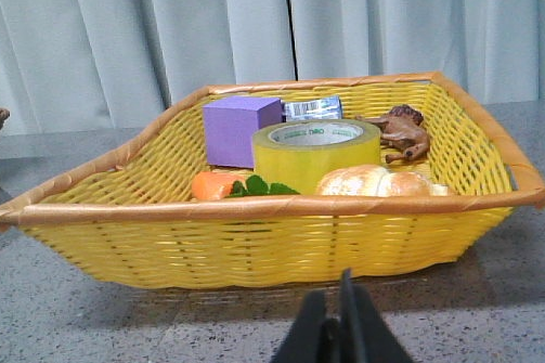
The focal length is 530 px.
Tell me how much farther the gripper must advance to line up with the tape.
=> 29.1 centimeters
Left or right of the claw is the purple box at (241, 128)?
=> Left
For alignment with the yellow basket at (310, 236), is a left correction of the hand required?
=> Yes
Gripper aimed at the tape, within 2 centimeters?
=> No
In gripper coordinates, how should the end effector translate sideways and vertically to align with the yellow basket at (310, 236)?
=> 1.3 centimeters left, 5.3 centimeters down
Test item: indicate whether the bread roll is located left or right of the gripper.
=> Right
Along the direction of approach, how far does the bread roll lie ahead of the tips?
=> 20.5 centimeters
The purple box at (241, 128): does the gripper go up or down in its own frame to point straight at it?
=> Down
